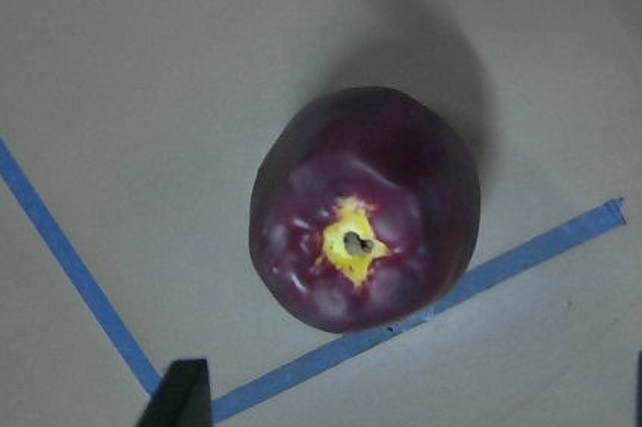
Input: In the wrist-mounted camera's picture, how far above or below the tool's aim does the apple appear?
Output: In the end effector frame, the vertical misalignment between the approach axis and the apple is 30 mm up.
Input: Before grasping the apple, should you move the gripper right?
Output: no
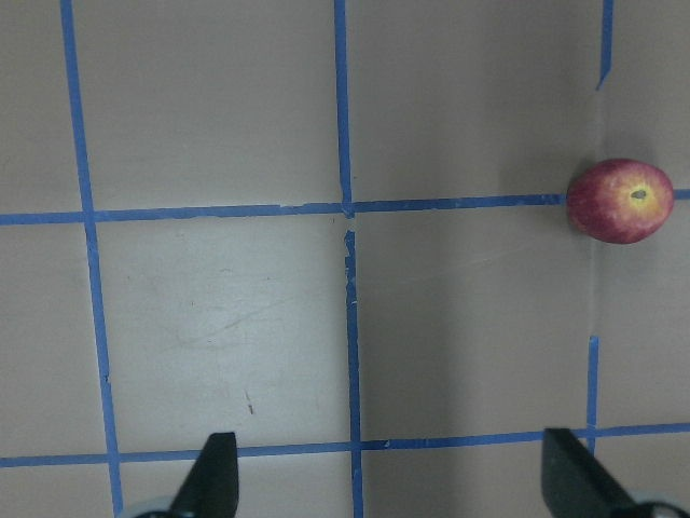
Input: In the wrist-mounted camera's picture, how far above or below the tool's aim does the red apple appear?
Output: In the end effector frame, the vertical misalignment between the approach axis and the red apple is 77 mm up.
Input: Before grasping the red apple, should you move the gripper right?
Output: yes
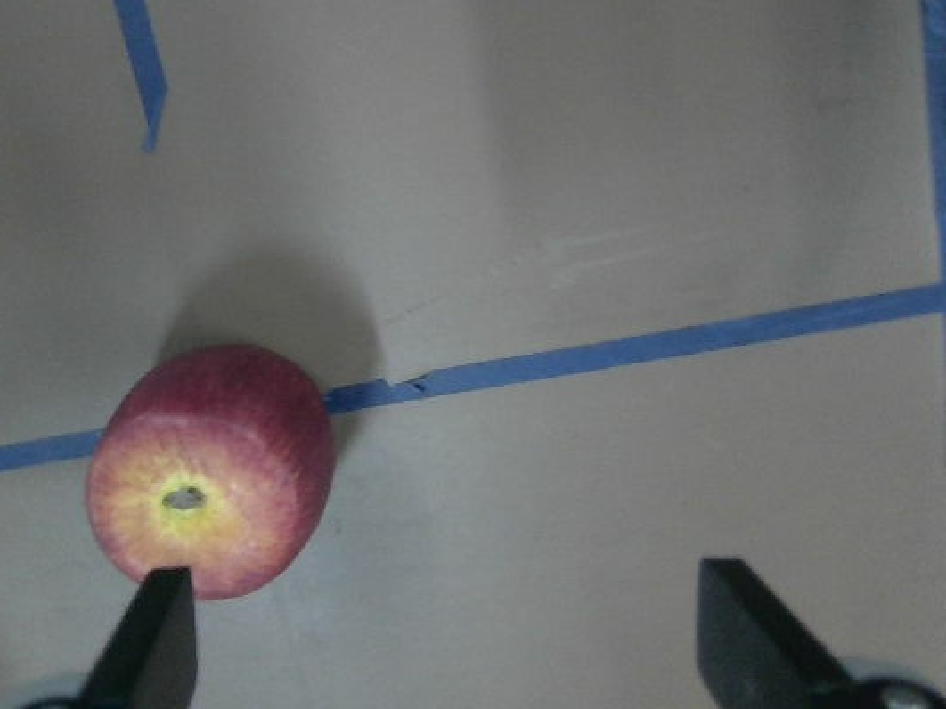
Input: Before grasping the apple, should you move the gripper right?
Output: no
